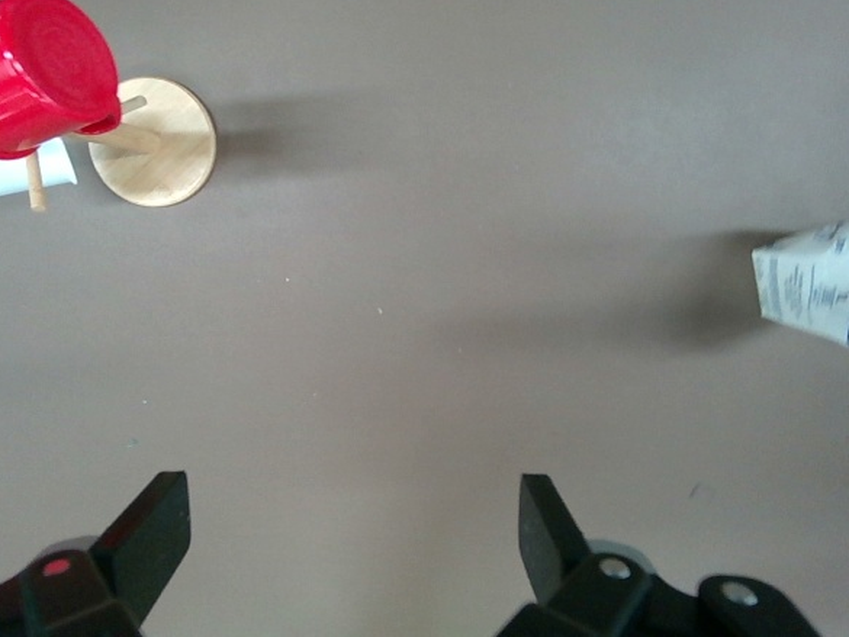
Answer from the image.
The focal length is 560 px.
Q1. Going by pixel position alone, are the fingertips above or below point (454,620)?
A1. above

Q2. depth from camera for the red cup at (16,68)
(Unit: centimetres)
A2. 25.6

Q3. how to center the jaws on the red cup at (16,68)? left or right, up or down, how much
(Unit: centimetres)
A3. 16.1 to the left / 15.8 up

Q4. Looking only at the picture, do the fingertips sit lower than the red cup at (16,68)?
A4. yes

